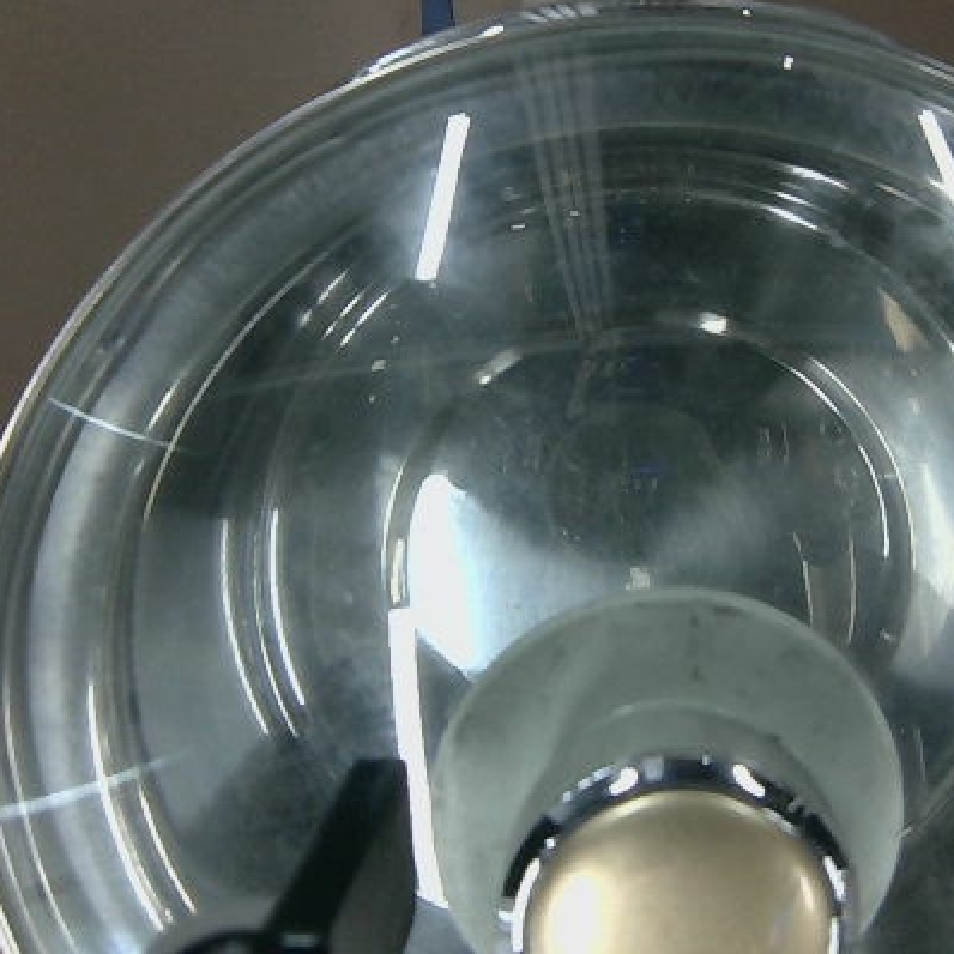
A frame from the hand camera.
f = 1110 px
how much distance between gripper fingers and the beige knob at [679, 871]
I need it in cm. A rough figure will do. Roughly 3 cm.
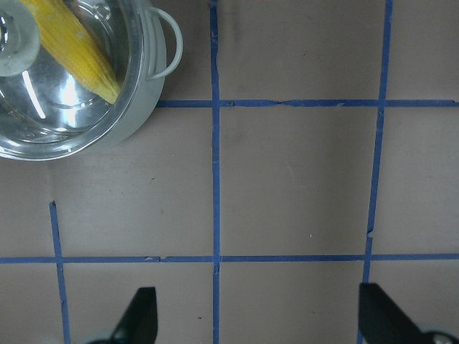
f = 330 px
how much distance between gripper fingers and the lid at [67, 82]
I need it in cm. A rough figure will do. Roughly 39 cm.
